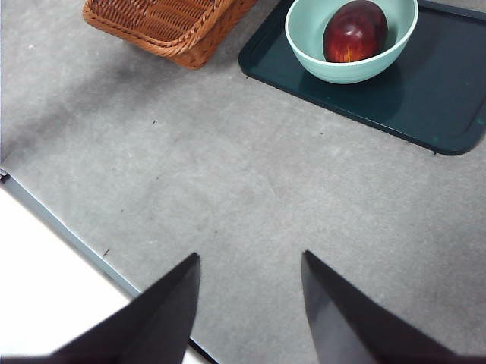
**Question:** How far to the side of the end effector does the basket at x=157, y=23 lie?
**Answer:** 12.5 centimeters left to line up with the basket at x=157, y=23.

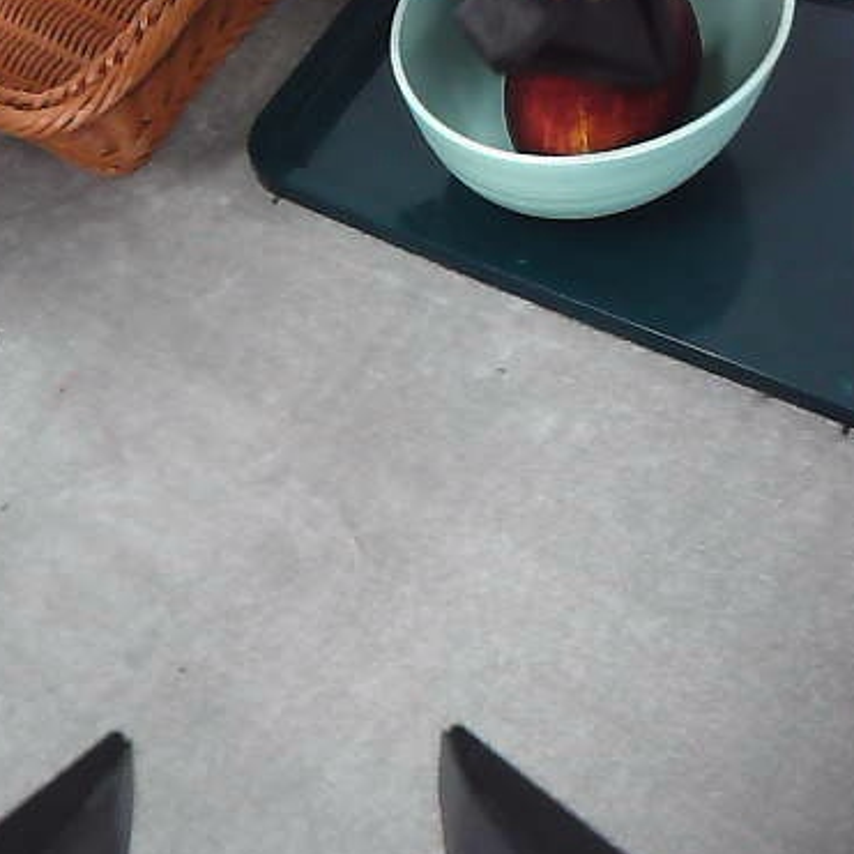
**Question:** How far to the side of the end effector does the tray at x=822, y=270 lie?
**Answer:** 16.9 centimeters right to line up with the tray at x=822, y=270.

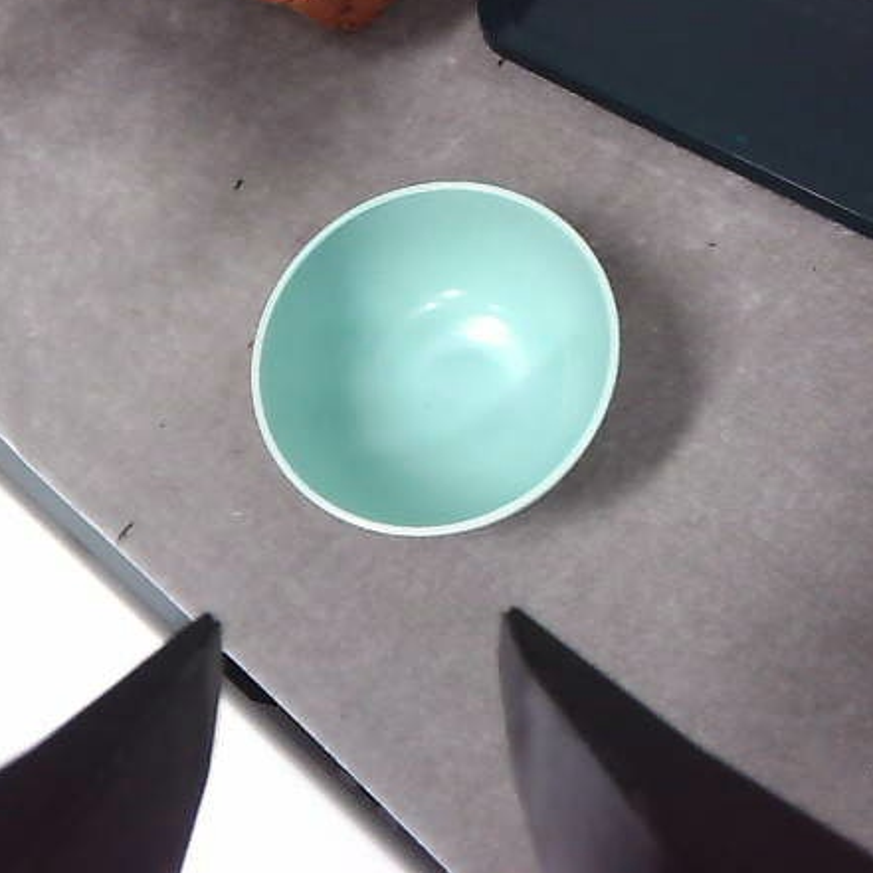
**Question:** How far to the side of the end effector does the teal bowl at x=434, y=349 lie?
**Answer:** 2.9 centimeters right to line up with the teal bowl at x=434, y=349.

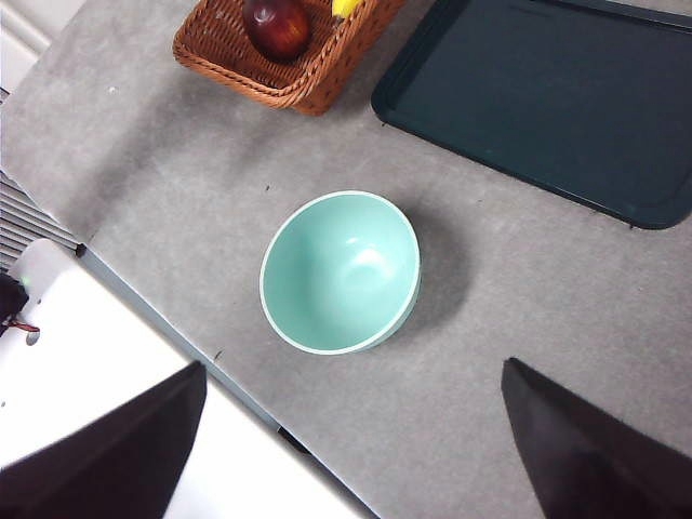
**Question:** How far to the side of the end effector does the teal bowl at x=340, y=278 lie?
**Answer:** 1.2 centimeters left to line up with the teal bowl at x=340, y=278.

